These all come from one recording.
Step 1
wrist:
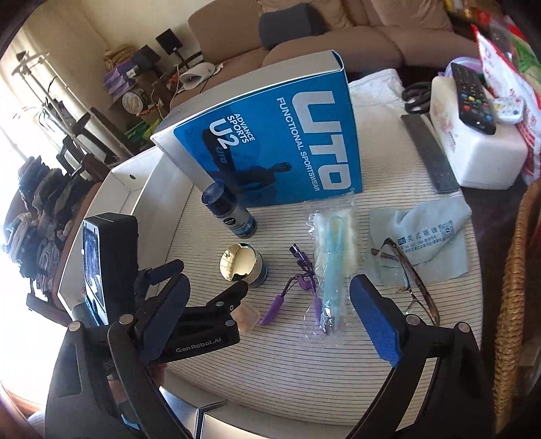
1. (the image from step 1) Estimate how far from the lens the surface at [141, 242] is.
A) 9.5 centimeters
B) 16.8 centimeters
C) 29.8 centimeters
C
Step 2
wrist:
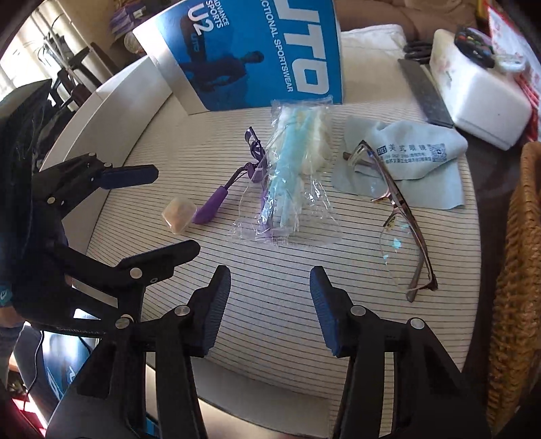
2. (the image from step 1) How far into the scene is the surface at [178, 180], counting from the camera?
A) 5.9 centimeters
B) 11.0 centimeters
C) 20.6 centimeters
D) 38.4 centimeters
D
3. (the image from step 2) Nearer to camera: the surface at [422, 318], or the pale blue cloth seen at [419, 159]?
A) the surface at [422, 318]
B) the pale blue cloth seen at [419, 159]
A
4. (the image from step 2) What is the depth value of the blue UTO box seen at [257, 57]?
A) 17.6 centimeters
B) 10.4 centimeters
A
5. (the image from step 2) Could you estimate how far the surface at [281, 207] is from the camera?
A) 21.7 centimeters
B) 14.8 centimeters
B
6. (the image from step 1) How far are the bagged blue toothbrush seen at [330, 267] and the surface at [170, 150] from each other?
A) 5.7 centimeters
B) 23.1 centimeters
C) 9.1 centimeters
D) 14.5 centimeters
B
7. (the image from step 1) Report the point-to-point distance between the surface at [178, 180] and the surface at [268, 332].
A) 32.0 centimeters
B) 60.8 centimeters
A
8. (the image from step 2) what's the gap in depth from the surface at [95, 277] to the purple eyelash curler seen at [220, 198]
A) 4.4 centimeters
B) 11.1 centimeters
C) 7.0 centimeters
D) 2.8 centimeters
B
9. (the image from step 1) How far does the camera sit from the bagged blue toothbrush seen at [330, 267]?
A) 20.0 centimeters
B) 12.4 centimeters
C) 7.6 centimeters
A
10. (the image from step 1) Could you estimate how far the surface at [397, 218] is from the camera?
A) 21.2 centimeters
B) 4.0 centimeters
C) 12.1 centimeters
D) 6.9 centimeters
A
